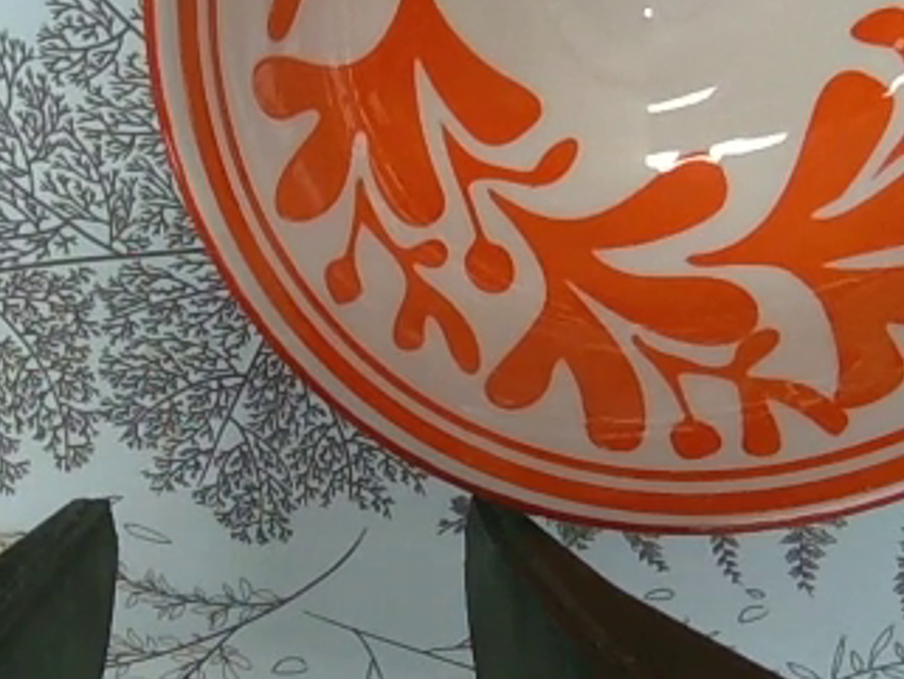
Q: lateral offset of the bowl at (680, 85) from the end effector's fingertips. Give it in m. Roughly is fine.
Right: 0.05m.
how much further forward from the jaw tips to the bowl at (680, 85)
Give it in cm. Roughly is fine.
4cm.
